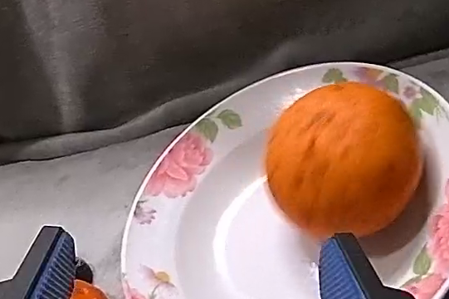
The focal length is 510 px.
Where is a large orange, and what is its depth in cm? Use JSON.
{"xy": [343, 149], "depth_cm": 19.7}
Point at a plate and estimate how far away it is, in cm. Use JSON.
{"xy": [218, 269], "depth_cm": 25.0}
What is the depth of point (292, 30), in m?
0.31
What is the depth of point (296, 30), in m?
0.31
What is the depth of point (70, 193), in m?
0.37
